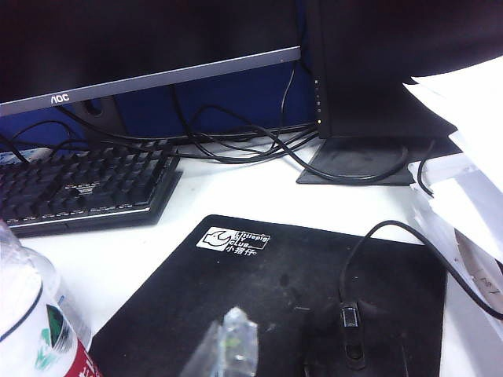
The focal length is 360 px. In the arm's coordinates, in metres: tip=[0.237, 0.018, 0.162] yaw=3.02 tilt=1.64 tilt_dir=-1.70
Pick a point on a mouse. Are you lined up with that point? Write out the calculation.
Mouse: at (354, 345)
Going straight down, the gripper lands: below the image
Gap right in the image ≈ 0.045 m
Gap up in the image ≈ 0.074 m
Image right, in the arm's axes = (cos(yaw), sin(yaw)) = (cos(3.02), sin(3.02)) = (-0.993, 0.121)
Image up, in the arm's axes = (-sin(yaw), cos(yaw)) = (-0.121, -0.993)
Move = gap right · image right + gap up · image up = 0.045 · (-0.993, 0.121) + 0.074 · (-0.121, -0.993) = (-0.054, -0.068) m
Target = tip + move = (0.237, 0.018) + (-0.054, -0.068) = (0.183, -0.050) m
Length of the move = √((-0.054)² + (-0.068)²) = 0.087 m
Lined up (within 0.02 m)? 0.087 ≥ 0.02, so no
